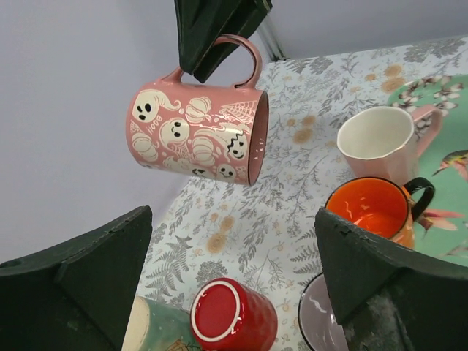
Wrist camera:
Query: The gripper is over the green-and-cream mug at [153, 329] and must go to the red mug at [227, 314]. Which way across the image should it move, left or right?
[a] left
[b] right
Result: b
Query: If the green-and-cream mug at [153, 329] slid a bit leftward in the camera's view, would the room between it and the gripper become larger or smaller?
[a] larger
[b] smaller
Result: a
